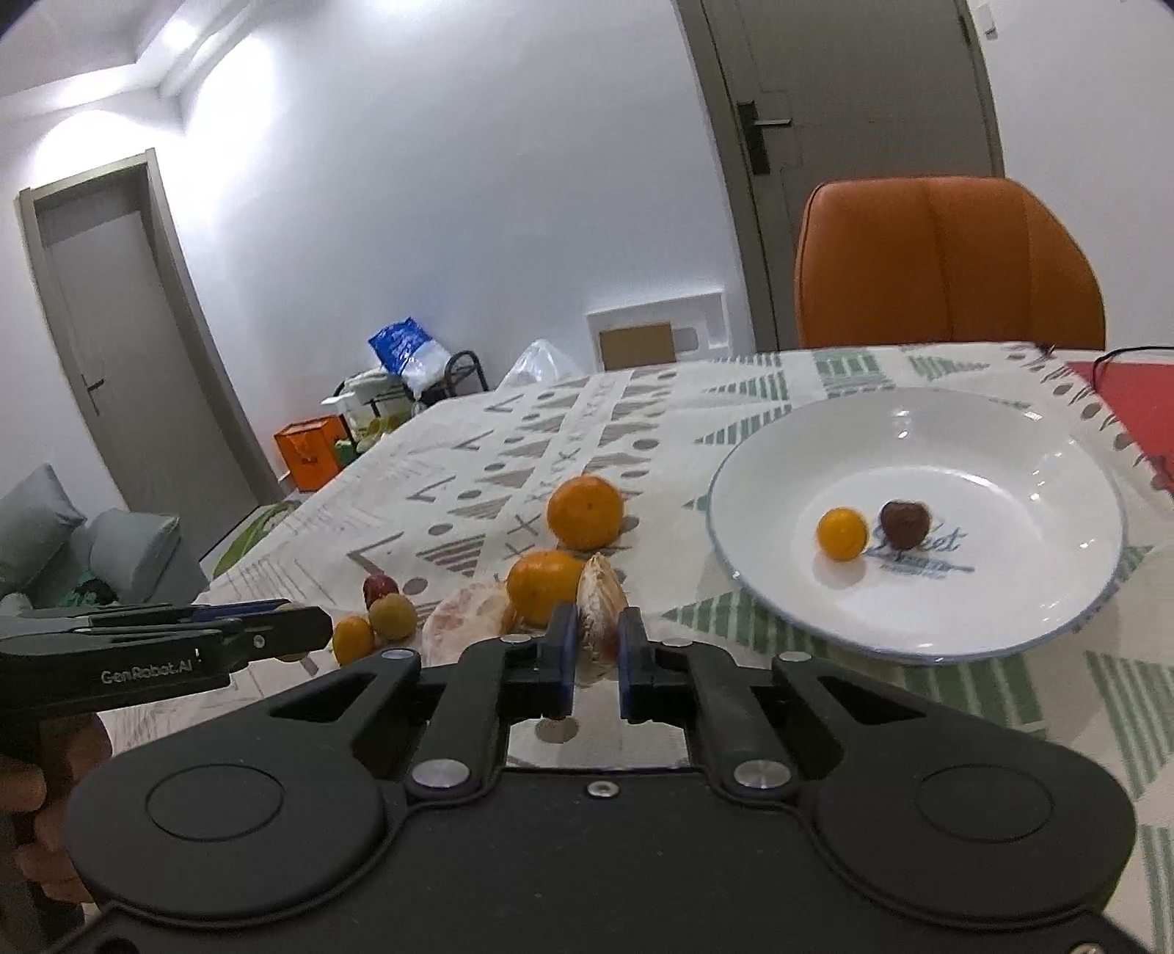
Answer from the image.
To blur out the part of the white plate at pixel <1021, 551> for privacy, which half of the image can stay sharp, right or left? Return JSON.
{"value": "left"}
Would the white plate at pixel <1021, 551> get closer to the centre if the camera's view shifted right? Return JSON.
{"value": "yes"}
